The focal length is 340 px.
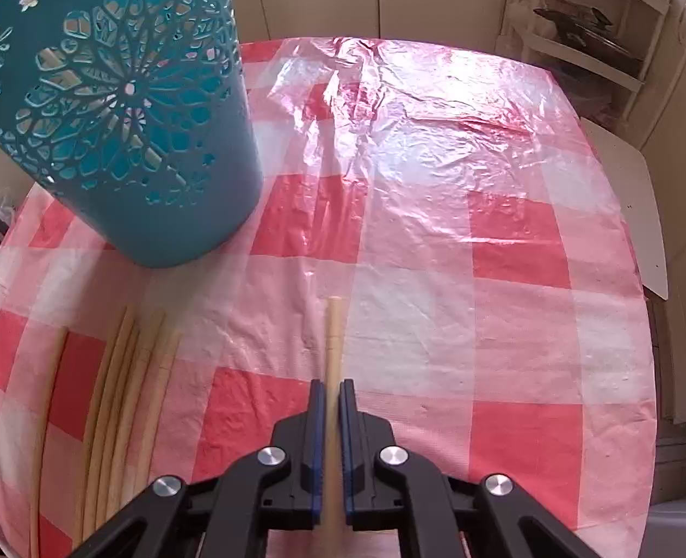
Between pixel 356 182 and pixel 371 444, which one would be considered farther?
pixel 356 182

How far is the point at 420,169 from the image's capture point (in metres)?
0.182

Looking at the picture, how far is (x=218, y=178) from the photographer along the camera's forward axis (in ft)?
0.453

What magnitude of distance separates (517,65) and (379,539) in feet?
1.267

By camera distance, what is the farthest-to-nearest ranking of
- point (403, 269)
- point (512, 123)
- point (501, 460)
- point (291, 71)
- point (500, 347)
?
point (291, 71)
point (512, 123)
point (403, 269)
point (500, 347)
point (501, 460)

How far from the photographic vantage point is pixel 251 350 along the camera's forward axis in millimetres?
137

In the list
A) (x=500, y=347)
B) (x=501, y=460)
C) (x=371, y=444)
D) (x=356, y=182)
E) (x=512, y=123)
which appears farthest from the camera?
(x=512, y=123)

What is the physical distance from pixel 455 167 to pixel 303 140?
0.313ft

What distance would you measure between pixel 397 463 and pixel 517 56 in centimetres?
93.7

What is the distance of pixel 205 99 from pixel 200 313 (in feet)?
0.314

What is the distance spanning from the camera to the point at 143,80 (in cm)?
7.9

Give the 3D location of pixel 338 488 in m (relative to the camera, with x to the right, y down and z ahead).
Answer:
(-0.001, 0.076, 0.105)

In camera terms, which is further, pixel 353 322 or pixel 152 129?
pixel 353 322

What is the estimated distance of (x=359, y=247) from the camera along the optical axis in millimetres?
158

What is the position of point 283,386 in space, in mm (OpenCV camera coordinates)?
(-24, 43, 128)

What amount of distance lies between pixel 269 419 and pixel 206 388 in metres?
0.032

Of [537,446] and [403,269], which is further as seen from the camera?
[403,269]

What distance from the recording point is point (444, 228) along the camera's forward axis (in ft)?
0.527

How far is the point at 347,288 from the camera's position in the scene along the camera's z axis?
0.486ft

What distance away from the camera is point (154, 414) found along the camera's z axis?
124mm

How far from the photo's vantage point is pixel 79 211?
11.2 cm

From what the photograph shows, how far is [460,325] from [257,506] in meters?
0.107

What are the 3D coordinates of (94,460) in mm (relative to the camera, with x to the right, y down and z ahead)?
(-120, 84, 110)
